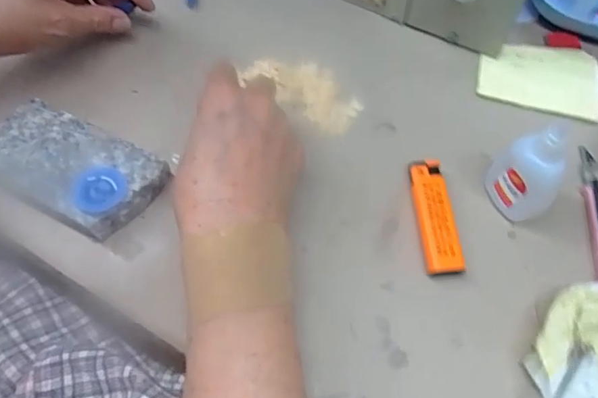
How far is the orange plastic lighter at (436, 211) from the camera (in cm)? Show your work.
Opposite edges: (424, 161), (447, 273)
True span ≈ 7.7 cm
Span in pixels = √((447 - 424)² + (273 - 161)²) = 114 px
Focal length ≈ 500 px
Depth = focal length × true span / span in pixels = 500 × 7.7 / 114 = 33.8 cm
